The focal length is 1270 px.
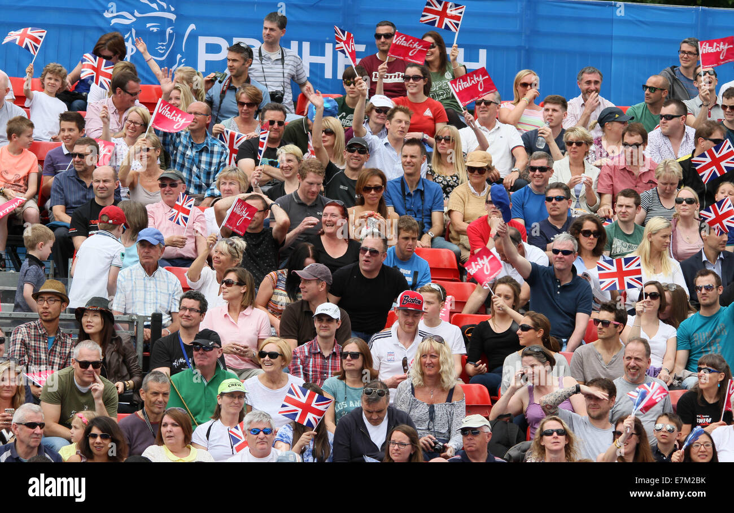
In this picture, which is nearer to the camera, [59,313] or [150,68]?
[59,313]

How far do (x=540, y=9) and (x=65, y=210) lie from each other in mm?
7011

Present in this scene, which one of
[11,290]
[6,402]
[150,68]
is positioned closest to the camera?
[6,402]

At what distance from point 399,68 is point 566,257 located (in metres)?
4.90

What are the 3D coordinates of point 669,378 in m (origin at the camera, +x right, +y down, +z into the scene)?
(2.51, 1.01, 10.53)

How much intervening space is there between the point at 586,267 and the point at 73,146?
5.15m

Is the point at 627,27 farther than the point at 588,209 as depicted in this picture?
Yes

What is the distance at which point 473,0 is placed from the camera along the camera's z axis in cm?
1602

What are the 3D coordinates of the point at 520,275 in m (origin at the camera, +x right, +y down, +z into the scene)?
(1.36, 0.17, 11.27)

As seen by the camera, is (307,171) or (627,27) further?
(627,27)

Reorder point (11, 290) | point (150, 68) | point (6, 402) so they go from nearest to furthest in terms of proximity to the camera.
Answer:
point (6, 402) → point (11, 290) → point (150, 68)

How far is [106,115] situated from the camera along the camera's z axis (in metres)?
12.7

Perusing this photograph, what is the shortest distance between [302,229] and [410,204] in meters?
1.40

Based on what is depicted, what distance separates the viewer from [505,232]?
10.9 metres

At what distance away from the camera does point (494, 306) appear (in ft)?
34.4

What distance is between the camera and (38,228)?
1095 centimetres

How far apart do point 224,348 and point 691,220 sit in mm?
5017

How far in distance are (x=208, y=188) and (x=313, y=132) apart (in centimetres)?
119

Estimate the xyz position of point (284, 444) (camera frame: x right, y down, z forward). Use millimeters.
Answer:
(-580, 1318, 8922)

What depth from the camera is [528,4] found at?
52.6 feet

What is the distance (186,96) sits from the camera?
13.4 m

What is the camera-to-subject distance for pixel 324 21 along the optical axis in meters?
15.8
